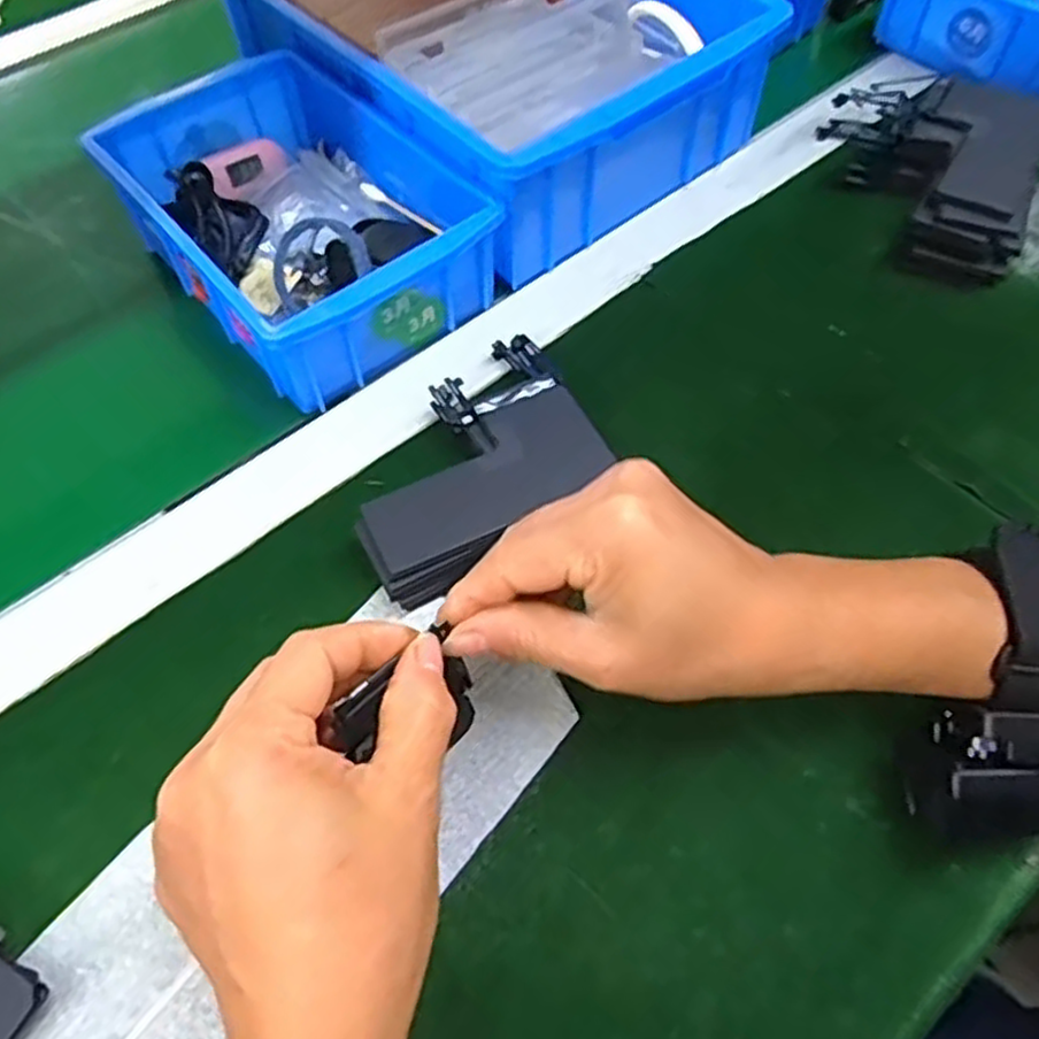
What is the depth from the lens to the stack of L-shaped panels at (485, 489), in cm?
37.1
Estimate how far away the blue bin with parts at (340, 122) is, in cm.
44.1
